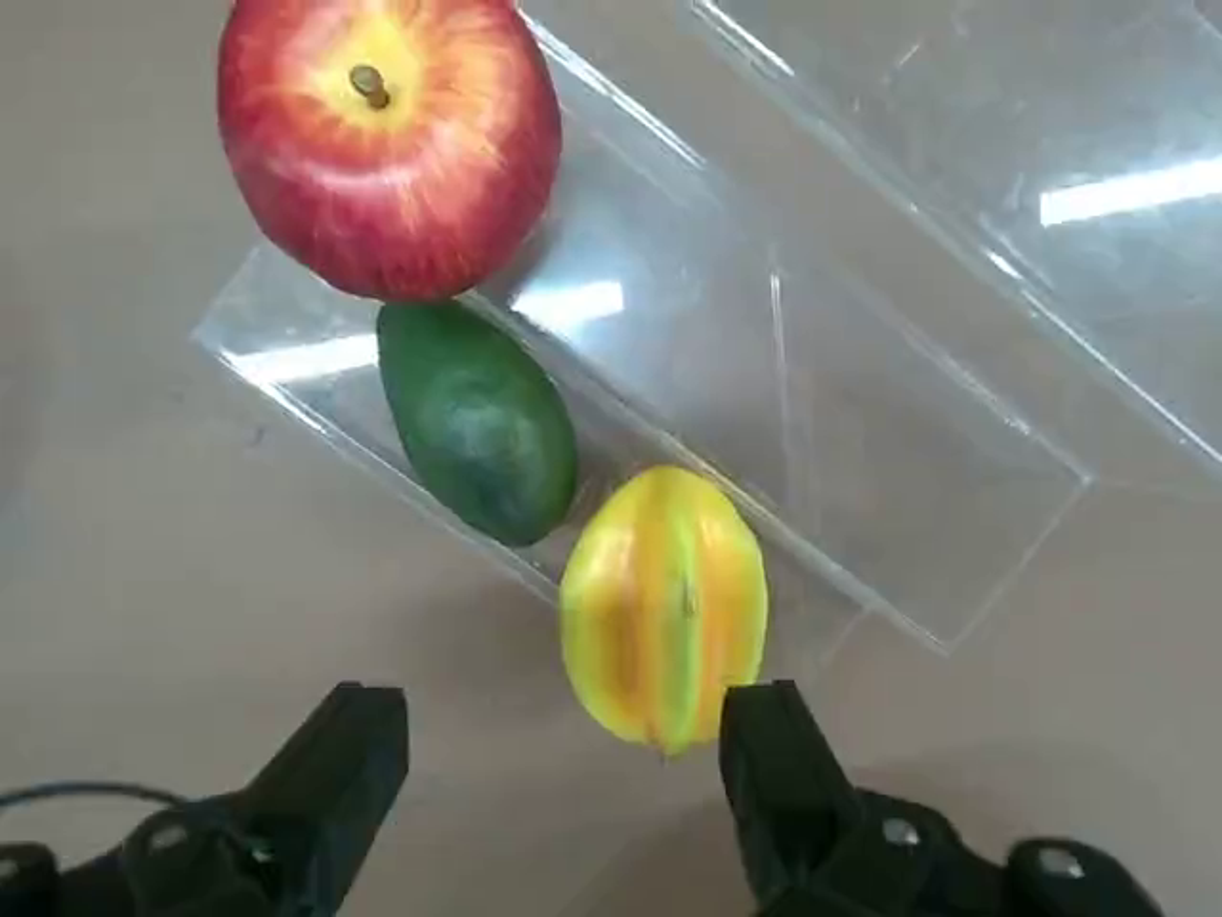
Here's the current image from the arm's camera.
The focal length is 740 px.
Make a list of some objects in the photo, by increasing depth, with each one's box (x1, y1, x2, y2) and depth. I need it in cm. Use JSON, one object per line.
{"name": "red apple", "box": [218, 0, 561, 300], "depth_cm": 15.4}
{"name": "green avocado", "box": [376, 302, 577, 546], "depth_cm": 23.9}
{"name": "yellow star fruit", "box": [559, 466, 768, 755], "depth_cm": 24.6}
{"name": "clear plastic container", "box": [689, 0, 1222, 470], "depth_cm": 32.0}
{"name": "clear plastic container", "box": [197, 23, 1088, 650], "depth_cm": 32.0}

